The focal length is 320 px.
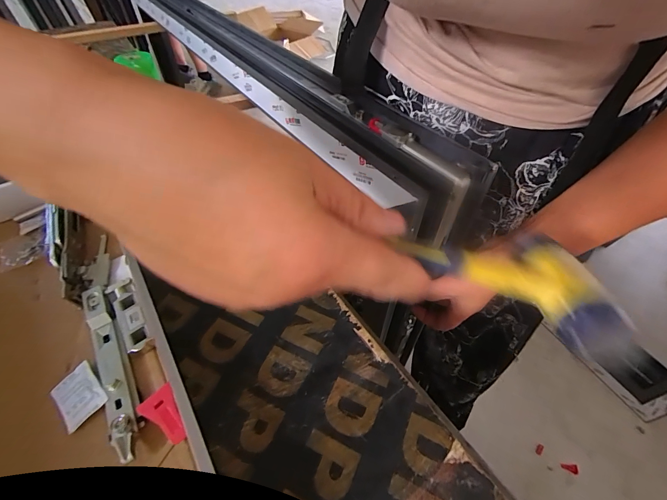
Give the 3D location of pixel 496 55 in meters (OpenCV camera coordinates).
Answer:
(0.119, -0.143, 0.231)

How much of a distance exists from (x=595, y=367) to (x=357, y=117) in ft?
3.90

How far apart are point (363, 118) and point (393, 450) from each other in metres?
0.30

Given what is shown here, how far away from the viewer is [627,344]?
1023 mm

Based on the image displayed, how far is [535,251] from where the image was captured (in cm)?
18.0

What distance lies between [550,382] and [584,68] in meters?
1.09

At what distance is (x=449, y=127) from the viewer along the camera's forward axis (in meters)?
0.30

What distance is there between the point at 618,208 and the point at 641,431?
111.2cm

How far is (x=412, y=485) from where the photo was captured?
180mm

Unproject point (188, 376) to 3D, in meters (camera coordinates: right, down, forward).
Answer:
(-0.101, 0.088, 0.219)

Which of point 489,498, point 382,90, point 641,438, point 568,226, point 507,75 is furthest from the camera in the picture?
point 641,438

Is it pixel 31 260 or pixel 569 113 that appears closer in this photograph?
pixel 569 113

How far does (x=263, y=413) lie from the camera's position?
20.5 centimetres

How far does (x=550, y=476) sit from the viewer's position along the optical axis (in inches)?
33.39

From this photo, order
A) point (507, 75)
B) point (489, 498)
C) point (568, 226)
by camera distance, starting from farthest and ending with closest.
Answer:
point (568, 226) > point (507, 75) > point (489, 498)

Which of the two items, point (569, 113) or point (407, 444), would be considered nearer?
point (407, 444)

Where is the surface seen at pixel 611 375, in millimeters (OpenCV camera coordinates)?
(878, 395, 997)

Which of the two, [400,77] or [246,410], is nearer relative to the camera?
[246,410]

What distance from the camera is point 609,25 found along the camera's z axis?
0.16 meters

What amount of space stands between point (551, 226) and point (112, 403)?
365 millimetres

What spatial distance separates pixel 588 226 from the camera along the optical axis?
0.25 m

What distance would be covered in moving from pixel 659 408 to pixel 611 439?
0.511ft

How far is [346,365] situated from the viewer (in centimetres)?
22.6
